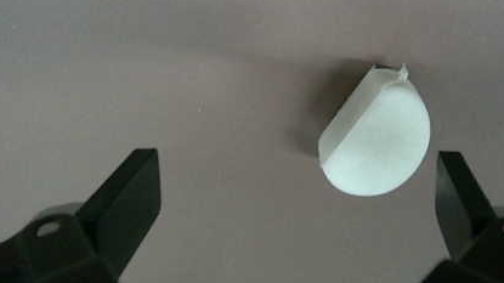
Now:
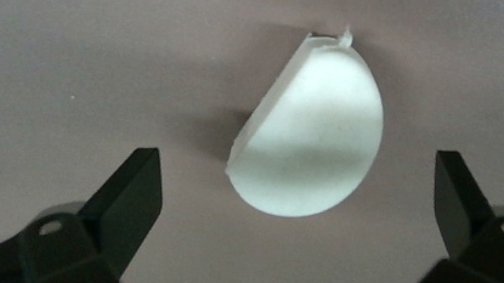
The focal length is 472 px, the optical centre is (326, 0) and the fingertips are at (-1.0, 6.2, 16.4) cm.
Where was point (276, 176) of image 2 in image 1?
[355, 169]
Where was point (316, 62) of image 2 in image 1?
[384, 95]
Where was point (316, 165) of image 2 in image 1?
[383, 163]
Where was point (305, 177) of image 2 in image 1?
[376, 171]
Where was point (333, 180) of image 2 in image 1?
[395, 172]
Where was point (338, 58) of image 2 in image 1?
[398, 91]
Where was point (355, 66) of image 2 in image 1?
[410, 95]
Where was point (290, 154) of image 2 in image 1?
[366, 156]
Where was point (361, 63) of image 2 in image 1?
[415, 93]
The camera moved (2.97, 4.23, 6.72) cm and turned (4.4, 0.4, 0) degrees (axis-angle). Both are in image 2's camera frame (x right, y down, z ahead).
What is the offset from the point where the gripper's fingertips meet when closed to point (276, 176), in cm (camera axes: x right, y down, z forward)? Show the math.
Match in image 1: (355, 169)
Lens distortion: small
Without the rotation = (355, 169) rotated by (-4.4, -0.4, 0) degrees = (353, 211)
Parallax in x = 353 - 276 = 77 px
Pixels from centre = 353 - 326 = 27 px
Depth = (focal length × move right - pixels from centre × move ahead) / parallax = (472 × 2.97 - 27 × 6.72) / 77 = (1401.84 - 181.44) / 77 = 1220.4 / 77 = 15.8 cm
Right of the camera = (x - centre x) × depth / focal length = (276 - 326) × 15.8 / 472 = -1.7 cm
Down from the camera = (y - centre y) × depth / focal length = (176 - 0) × 15.8 / 472 = 5.9 cm
From the fingertips = (right, down, depth) - fingertips = (-1.7, 5.9, 15.8) - (-1.0, 6.2, 16.4) = (-0.7, -0.3, -0.6) cm
Between the fingers? yes
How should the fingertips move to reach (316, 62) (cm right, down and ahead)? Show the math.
Match in image 1: (384, 95)
Lens distortion: small
Without the rotation = (384, 95) rotated by (-4.4, -0.4, 0) degrees = (382, 133)
Parallax in y = 133 - 62 = 71 px
Pixels from centre = 133 - 0 = 133 px
Depth = (focal length × move down - pixels from centre × move ahead) / parallax = (472 × 4.23 - 133 × 6.72) / 71 = (1996.56 - 893.76) / 71 = 1102.8 / 71 = 15.5 cm
Right of the camera = (x - centre x) × depth / focal length = (316 - 326) × 15.5 / 472 = -0.3 cm
Down from the camera = (y - centre y) × depth / focal length = (62 - 0) × 15.5 / 472 = 2.0 cm
From the fingertips = (right, down, depth) - fingertips = (-0.3, 2.0, 15.5) - (-1.0, 6.2, 16.4) = (0.7, -4.2, -0.9) cm
Between the fingers? no
